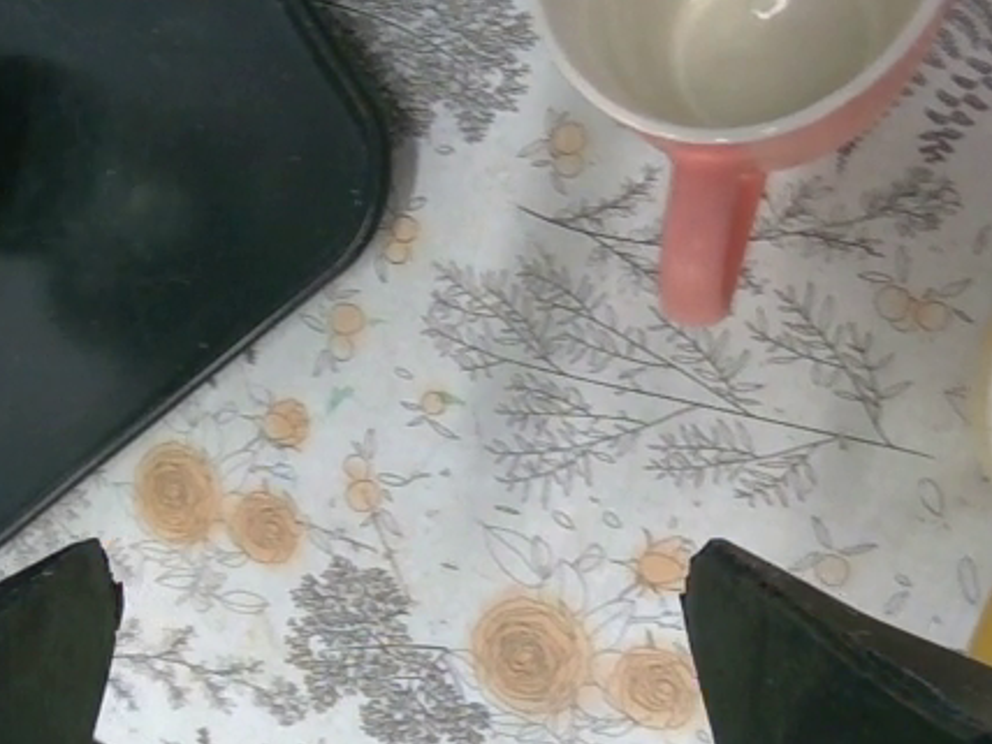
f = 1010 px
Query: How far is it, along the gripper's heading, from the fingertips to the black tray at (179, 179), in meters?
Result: ~0.226 m
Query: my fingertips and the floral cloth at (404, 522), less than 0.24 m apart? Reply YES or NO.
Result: YES
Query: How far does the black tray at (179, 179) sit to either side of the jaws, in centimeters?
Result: left: 8.1 cm
